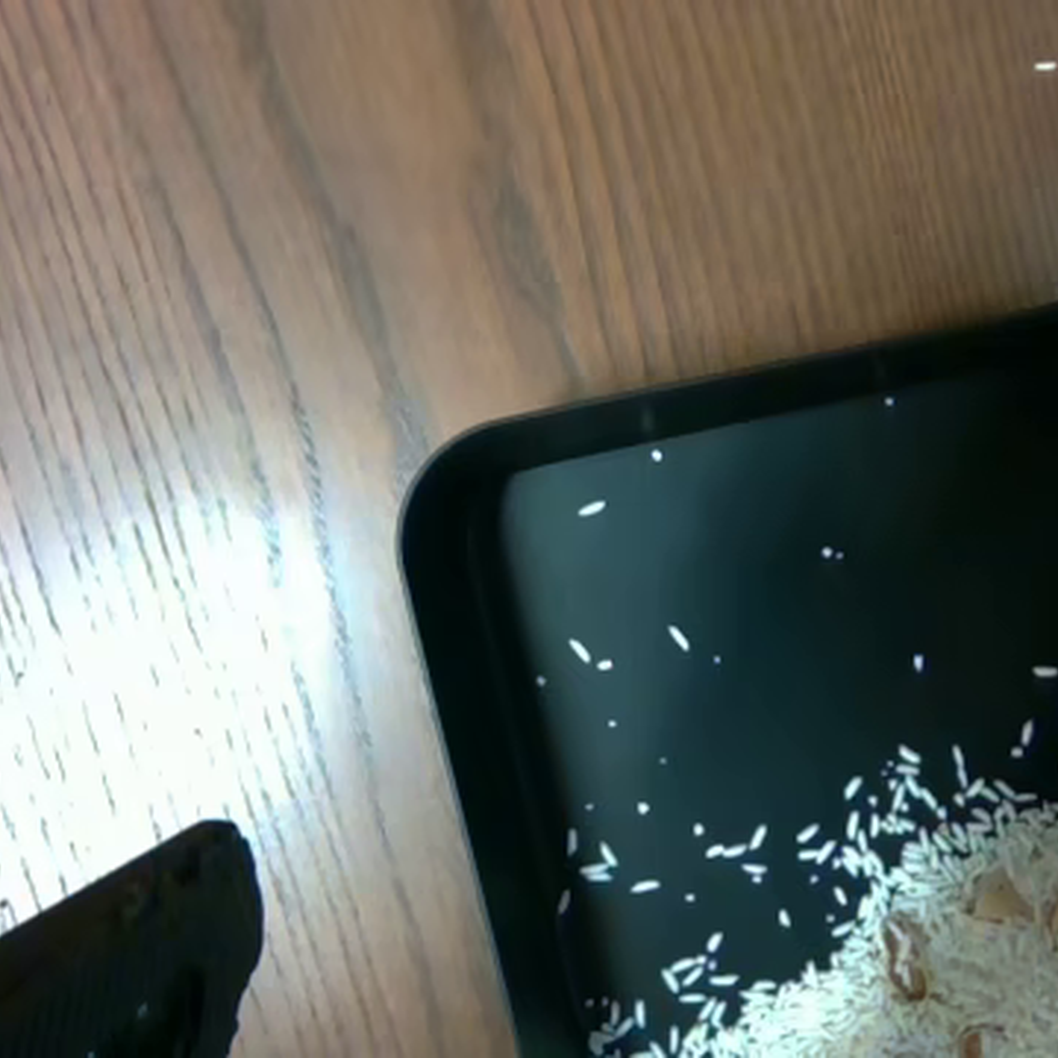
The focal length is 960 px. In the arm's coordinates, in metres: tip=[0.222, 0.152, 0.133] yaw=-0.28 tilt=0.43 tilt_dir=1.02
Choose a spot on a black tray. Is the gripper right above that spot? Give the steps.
Black tray: pixel (1018, 459)
Spot straight below the gripper: (592, 643)
Error right in the picture ≈ 0.108 m
Error up in the picture ≈ 0.046 m
Picture right, in the arm's axes = (cos(yaw), sin(yaw)) = (cos(-0.28), sin(-0.28)) = (0.961, -0.276)
Picture up, in the arm's axes = (-sin(yaw), cos(yaw)) = (0.276, 0.961)
Move = error right · picture right + error up · picture up = 0.108 · (0.961, -0.276) + 0.046 · (0.276, 0.961) = (0.116, 0.014) m
Goal = tip + move = (0.222, 0.152) + (0.116, 0.014) = (0.338, 0.166) m
Length of the move = √(0.116² + 0.014²) = 0.117 m
Lined up (within 0.02 m)? 0.117 ≥ 0.02, so no
